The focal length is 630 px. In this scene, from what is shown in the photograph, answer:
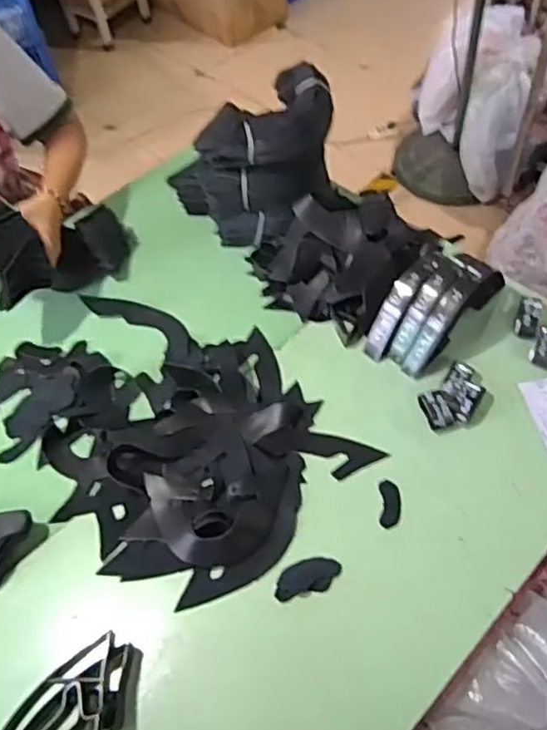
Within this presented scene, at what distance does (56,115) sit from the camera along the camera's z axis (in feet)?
3.944

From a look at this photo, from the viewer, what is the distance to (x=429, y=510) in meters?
0.856

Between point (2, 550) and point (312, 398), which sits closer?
point (2, 550)

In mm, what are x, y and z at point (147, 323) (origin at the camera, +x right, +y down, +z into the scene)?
(-210, -67, 1120)

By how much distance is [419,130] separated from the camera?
2.570 metres

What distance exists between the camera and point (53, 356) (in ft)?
3.558

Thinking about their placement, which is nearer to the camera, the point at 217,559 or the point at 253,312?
the point at 217,559

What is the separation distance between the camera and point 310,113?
1.073 meters

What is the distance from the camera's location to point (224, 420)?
38.00 inches

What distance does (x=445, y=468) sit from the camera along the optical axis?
89.3cm

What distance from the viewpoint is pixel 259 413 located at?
951mm

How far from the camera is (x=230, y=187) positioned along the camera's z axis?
43.68 inches

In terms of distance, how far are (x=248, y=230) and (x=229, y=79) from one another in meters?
1.816

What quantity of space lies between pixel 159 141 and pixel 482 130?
3.827ft

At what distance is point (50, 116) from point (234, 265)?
0.404m

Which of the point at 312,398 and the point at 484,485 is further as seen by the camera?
the point at 312,398

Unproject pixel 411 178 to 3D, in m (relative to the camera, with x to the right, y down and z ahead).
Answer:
(0.522, -0.683, 2.351)

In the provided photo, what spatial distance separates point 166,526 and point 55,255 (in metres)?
0.497

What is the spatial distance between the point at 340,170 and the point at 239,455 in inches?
77.40

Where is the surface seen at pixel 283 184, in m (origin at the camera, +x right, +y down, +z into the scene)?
(0.025, -0.311, 1.139)

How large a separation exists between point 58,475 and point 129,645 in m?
0.292

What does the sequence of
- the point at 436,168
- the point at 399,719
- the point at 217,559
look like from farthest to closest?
the point at 436,168 > the point at 217,559 > the point at 399,719

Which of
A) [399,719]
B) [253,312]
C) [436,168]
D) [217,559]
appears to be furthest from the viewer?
[436,168]
